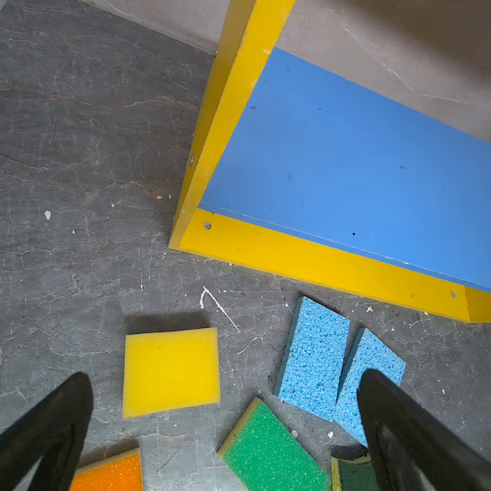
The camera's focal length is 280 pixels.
Query: Gust hitting the yellow foam sponge at pixel (170, 377) on its outward-facing side: would it move left or right in the photo?
Result: right
Query: Which direction, left or right as seen by the camera, moves the light blue sponge at pixel (309, 374) horizontally farther from the yellow foam sponge at pixel (170, 377)?
Result: right
Query: In a 180-degree rotated copy of this photo, is the gripper to the left of the bright green sponge at pixel (266, 457)?
Result: no
Query: If a horizontal line swept up the image from its bottom edge, which would it touch first, the bright green sponge at pixel (266, 457) or the yellow foam sponge at pixel (170, 377)?
Result: the bright green sponge
Query: Scrolling through this picture from its upper end, which of the yellow foam sponge at pixel (170, 377) or the bright green sponge at pixel (266, 457) do you come across first?
Result: the yellow foam sponge
